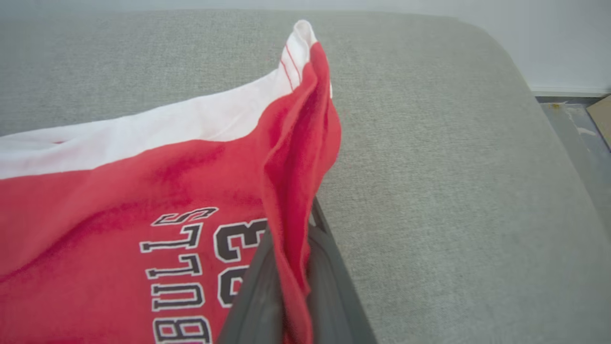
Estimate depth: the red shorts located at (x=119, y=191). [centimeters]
I'd say 13.1 centimeters.
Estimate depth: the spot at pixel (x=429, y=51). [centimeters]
I'd say 21.1 centimeters.
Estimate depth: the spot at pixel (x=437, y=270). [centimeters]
I'd say 14.2 centimeters.
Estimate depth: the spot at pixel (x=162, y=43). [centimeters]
I'd say 17.4 centimeters.
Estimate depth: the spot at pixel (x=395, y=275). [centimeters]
I'd say 13.7 centimeters.
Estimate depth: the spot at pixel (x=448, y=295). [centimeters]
I'd say 13.8 centimeters.
